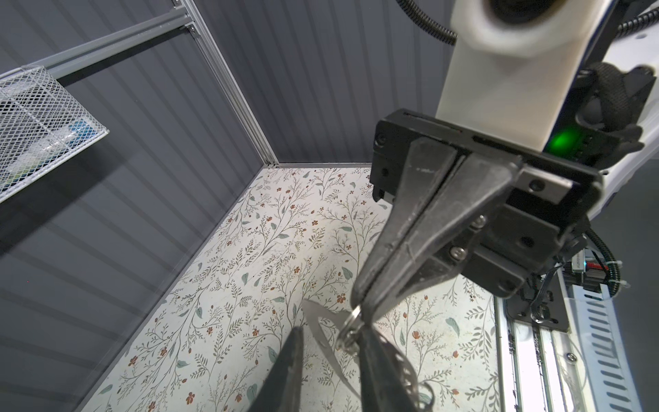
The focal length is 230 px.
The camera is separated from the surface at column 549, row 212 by 10.8 centimetres.
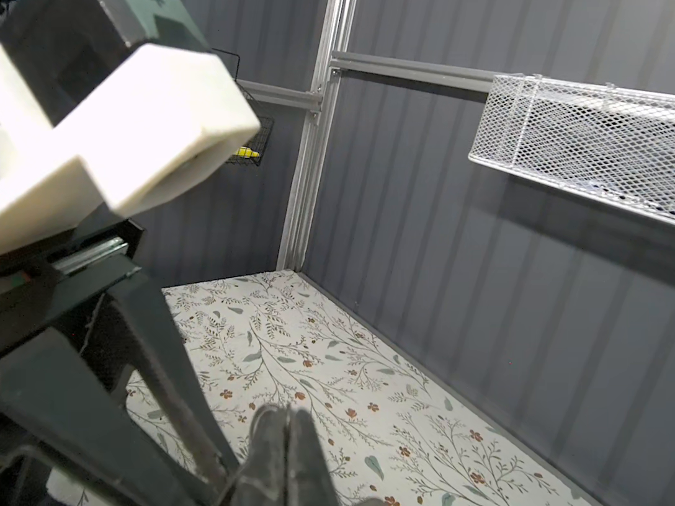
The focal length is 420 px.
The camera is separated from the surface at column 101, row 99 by 7.0 centimetres.
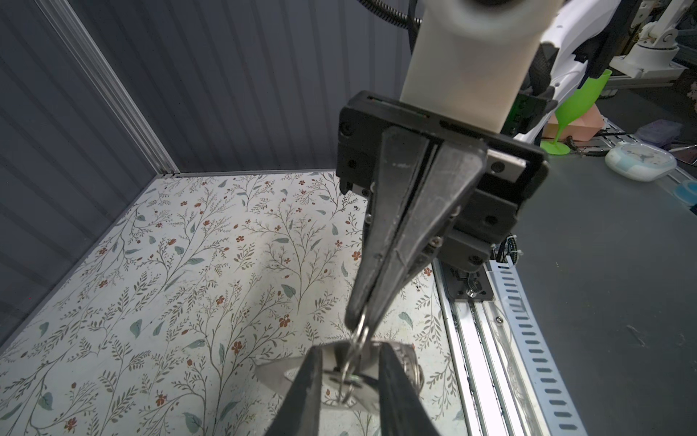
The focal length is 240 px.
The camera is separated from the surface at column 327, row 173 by 63.9 centimetres.
